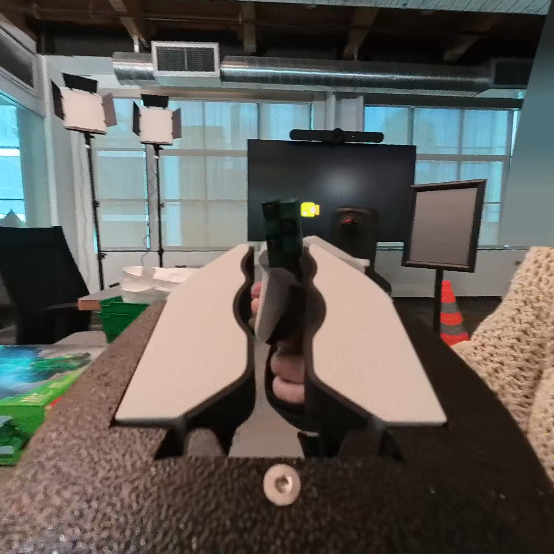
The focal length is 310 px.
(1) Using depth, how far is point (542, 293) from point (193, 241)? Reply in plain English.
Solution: A string stretched from point (542, 293) to point (193, 241) would measure 434 centimetres.
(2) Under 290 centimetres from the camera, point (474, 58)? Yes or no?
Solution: No
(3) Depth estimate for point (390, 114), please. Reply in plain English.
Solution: In camera coordinates, point (390, 114) has a depth of 437 centimetres.
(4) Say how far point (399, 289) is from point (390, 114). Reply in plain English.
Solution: The actual distance between point (399, 289) and point (390, 114) is close to 252 centimetres.
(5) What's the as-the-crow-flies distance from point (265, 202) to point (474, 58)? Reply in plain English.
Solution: In the real scene, point (265, 202) and point (474, 58) are separated by 506 centimetres, point to point.
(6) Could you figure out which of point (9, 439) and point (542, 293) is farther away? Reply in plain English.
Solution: Ranking point (9, 439) and point (542, 293) by depth, the farther comes out as point (9, 439).
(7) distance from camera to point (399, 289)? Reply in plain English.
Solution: In this image, the depth of point (399, 289) is roughly 443 centimetres.
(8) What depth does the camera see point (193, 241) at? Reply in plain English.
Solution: From the viewpoint of this photo, point (193, 241) is 435 centimetres away.
